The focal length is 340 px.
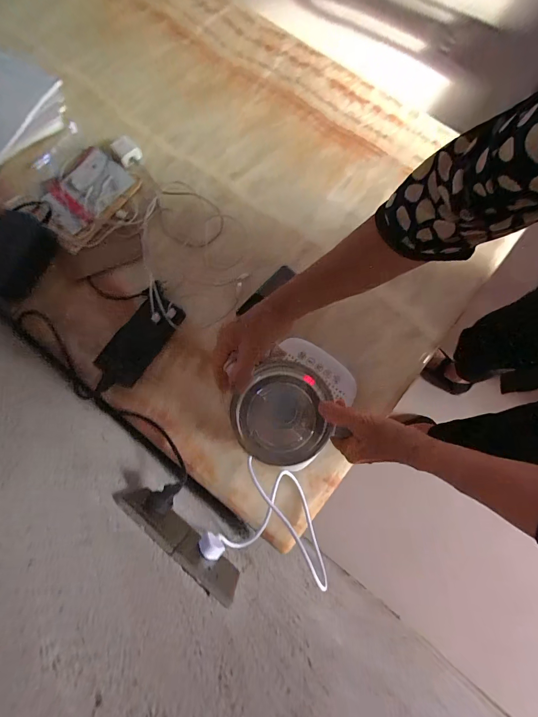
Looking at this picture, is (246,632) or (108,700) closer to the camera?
(108,700)

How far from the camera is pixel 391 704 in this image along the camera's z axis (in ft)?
1.51

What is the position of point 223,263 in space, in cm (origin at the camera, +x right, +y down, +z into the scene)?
(-8.7, -18.3, 65.7)

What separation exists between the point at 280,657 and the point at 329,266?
16.42 inches

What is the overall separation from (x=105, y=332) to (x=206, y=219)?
0.29m

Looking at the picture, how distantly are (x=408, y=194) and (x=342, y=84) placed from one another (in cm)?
65.0

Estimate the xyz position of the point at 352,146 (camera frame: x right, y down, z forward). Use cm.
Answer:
(17.4, -44.4, 72.1)

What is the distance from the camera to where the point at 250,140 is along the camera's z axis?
72.3 cm

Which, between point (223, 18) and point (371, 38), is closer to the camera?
point (223, 18)

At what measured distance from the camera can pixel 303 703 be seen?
0.32 m

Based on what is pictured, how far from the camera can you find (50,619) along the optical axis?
21.6cm

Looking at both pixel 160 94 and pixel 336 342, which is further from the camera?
pixel 160 94

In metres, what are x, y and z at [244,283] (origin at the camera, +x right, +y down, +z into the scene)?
(-0.046, -0.142, 0.653)

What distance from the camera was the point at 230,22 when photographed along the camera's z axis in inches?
30.55

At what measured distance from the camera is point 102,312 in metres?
0.67

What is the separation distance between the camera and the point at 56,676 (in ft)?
0.62

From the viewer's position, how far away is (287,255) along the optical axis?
2.183 feet

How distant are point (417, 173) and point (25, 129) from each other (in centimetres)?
85.1

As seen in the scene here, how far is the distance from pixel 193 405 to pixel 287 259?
0.33 meters

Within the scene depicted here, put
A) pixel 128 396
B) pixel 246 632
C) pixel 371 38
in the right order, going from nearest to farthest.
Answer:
pixel 246 632 → pixel 128 396 → pixel 371 38

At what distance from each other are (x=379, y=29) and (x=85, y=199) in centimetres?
142.7

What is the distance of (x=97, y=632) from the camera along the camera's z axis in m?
0.23

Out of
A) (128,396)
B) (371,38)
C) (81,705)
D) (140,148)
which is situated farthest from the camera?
(371,38)
